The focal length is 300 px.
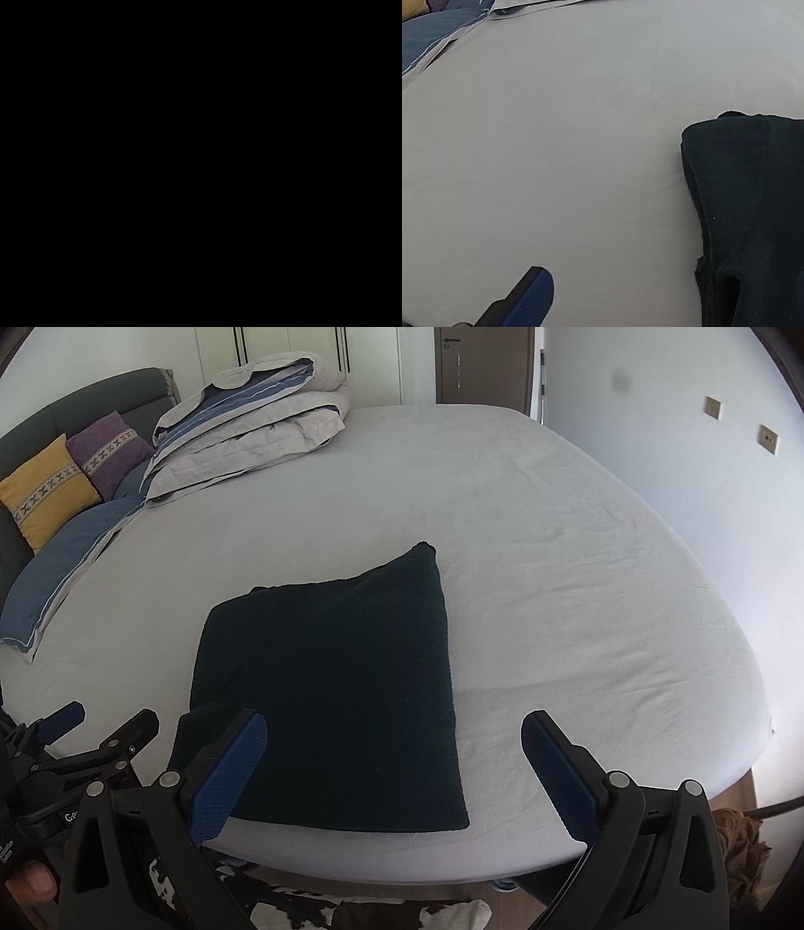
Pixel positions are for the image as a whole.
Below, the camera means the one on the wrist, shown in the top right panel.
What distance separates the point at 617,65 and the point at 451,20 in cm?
70.5

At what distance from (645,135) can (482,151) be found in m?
0.205

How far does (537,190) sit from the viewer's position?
0.297 meters

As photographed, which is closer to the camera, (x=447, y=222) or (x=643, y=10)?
(x=447, y=222)

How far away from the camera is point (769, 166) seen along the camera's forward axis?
9.59 inches

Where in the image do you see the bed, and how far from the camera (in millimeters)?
(625, 78), 418 millimeters

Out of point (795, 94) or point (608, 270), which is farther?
point (795, 94)

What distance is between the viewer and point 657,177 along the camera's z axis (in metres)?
0.281

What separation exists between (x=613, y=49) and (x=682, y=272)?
403 mm

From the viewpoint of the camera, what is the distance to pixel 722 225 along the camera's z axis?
21.7cm

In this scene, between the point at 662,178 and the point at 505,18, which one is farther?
the point at 505,18

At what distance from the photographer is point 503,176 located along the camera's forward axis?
0.320 metres

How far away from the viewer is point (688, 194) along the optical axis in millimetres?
262

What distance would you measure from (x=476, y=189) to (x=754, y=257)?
0.287m

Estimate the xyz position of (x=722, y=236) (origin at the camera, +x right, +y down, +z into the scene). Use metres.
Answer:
(0.091, 0.056, 0.210)

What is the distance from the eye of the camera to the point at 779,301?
0.161 meters

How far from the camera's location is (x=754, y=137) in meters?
0.271

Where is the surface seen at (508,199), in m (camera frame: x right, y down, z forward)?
(-0.100, 0.036, 0.296)
